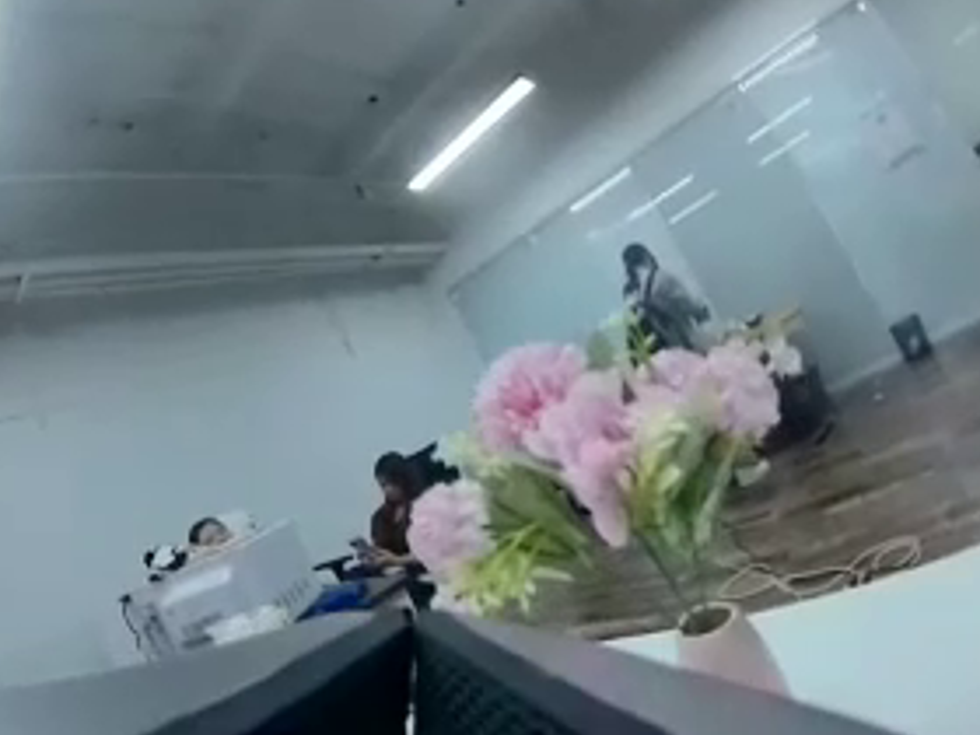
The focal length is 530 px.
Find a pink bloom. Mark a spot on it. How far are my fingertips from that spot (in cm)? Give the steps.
Where the fingertips would meet: at (385, 595), depth ≈ 10.7 cm
Pink bloom: at (526, 379), depth ≈ 23.9 cm
Ahead = object depth - fingertip depth = 23.9 - 10.7 = 13.2 cm
Right of the fingertips ≈ 5.7 cm
Down from the fingertips ≈ -3.8 cm
Straight-line distance = sqrt(ahead^2 + right^2 + down^2) = sqrt(13.2^2 + 5.7^2 + (-3.8)^2) = 14.9 cm
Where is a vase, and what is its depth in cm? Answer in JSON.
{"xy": [719, 642], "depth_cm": 23.1}
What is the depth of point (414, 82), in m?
4.156
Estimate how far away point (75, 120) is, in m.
3.002
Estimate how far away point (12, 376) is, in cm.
285.8
